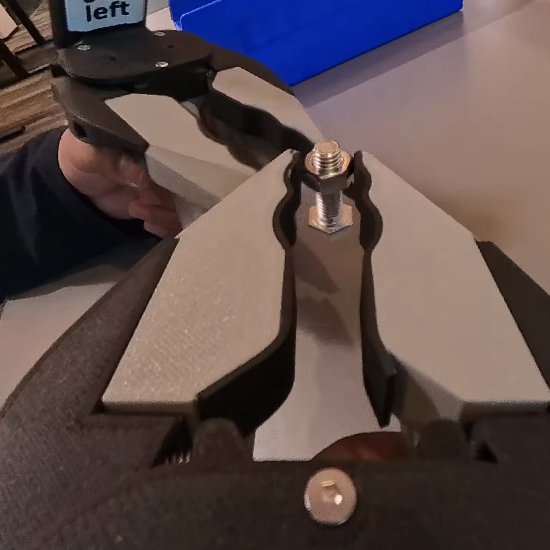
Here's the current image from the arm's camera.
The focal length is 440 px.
Can you tell me which is farther away, the bolt located at (330, 200) or pixel (486, 287)? From the camera's viewpoint, the farther of the bolt located at (330, 200) and pixel (486, 287) is the bolt located at (330, 200).
Can you tell me which is farther away, pixel (50, 329) or pixel (82, 534)? From the camera's viewpoint, the farther of pixel (50, 329) and pixel (82, 534) is pixel (50, 329).
Can you tell me which is farther away, pixel (116, 226) or pixel (417, 330)? From the camera's viewpoint, the farther of pixel (116, 226) and pixel (417, 330) is pixel (116, 226).
